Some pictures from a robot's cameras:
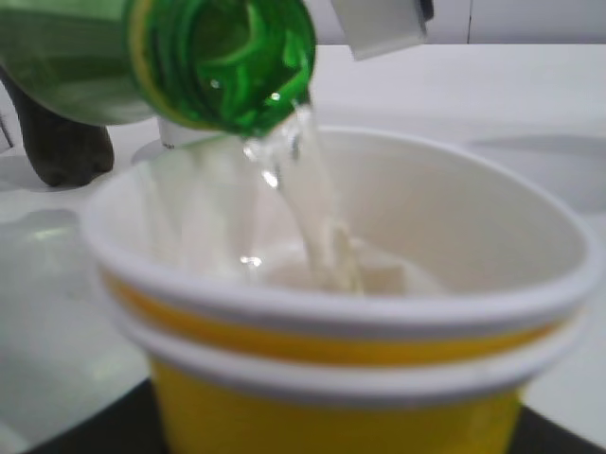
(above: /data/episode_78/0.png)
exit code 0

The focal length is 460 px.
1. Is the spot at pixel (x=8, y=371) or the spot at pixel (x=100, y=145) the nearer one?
the spot at pixel (x=8, y=371)
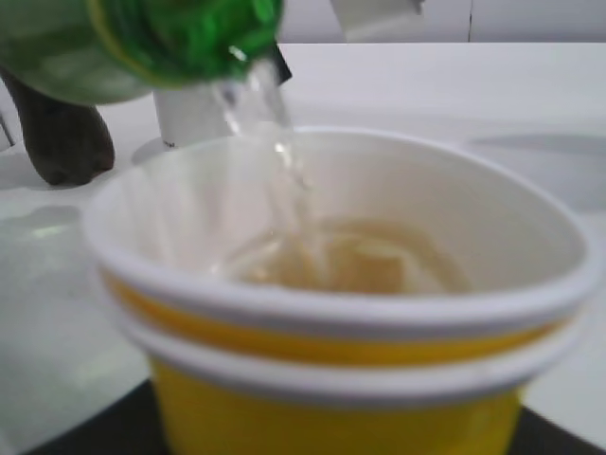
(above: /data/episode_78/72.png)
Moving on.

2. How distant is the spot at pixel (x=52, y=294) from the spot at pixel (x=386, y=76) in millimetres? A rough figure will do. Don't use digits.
four hundred nine millimetres
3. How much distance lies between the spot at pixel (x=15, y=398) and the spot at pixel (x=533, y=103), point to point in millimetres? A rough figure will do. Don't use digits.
four hundred forty-two millimetres
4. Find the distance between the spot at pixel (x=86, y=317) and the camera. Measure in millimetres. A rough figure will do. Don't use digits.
two hundred thirty-nine millimetres
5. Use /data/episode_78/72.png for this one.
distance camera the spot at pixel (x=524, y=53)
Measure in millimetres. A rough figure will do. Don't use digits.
five hundred fifty-three millimetres
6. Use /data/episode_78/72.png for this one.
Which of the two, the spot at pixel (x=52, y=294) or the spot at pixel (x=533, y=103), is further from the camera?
the spot at pixel (x=533, y=103)
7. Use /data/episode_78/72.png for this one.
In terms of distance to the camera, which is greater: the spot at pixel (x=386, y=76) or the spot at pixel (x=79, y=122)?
the spot at pixel (x=386, y=76)
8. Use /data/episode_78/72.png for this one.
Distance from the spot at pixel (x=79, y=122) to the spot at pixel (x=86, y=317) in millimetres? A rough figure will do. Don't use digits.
one hundred seventy-three millimetres
